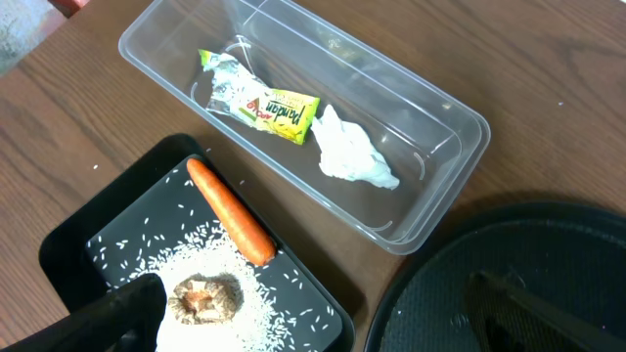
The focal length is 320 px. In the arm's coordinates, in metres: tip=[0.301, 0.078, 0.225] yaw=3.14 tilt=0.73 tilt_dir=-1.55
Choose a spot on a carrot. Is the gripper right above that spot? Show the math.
Carrot: pixel (250, 239)
Going straight down, the gripper lands at: (319, 271)
Error right in the picture ≈ -0.068 m
Error up in the picture ≈ 0.031 m
Picture right, in the arm's axes = (cos(yaw), sin(yaw)) = (cos(3.14), sin(3.14)) = (-1.000, 0.002)
Picture up, in the arm's axes = (-sin(yaw), cos(yaw)) = (-0.002, -1.000)
Move = error right × picture right + error up × picture up = -0.068 × (-1.000, 0.002) + 0.031 × (-0.002, -1.000) = (0.068, -0.031) m
Goal = tip + move = (0.301, 0.078) + (0.068, -0.031) = (0.369, 0.047) m
Distance to move = √(0.068² + (-0.031)²) = 0.075 m
Lined up (within 0.02 m)? 0.075 ≥ 0.02, so no
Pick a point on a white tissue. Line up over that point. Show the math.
White tissue: pixel (353, 161)
Going straight down, the gripper lands at: (319, 271)
Error right in the picture ≈ 0.034 m
Error up in the picture ≈ 0.106 m
Picture right, in the arm's axes = (cos(yaw), sin(yaw)) = (cos(3.14), sin(3.14)) = (-1.000, 0.002)
Picture up, in the arm's axes = (-sin(yaw), cos(yaw)) = (-0.002, -1.000)
Move = error right × picture right + error up × picture up = 0.034 × (-1.000, 0.002) + 0.106 × (-0.002, -1.000) = (-0.034, -0.106) m
Goal = tip + move = (0.301, 0.078) + (-0.034, -0.106) = (0.267, -0.028) m
Distance to move = √((-0.034)² + (-0.106)²) = 0.111 m
Already lined up (within 0.02 m)? 0.111 ≥ 0.02, so no
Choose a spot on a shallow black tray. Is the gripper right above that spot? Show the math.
Shallow black tray: pixel (76, 280)
Going straight down, the gripper lands at: (319, 271)
Error right in the picture ≈ -0.250 m
Error up in the picture ≈ -0.011 m
Picture right, in the arm's axes = (cos(yaw), sin(yaw)) = (cos(3.14), sin(3.14)) = (-1.000, 0.002)
Picture up, in the arm's axes = (-sin(yaw), cos(yaw)) = (-0.002, -1.000)
Move = error right × picture right + error up × picture up = -0.250 × (-1.000, 0.002) + (-0.011) × (-0.002, -1.000) = (0.250, 0.010) m
Goal = tip + move = (0.301, 0.078) + (0.250, 0.010) = (0.551, 0.088) m
Distance to move = √(0.250² + 0.010²) = 0.250 m
Lined up (within 0.02 m)? 0.250 ≥ 0.02, so no
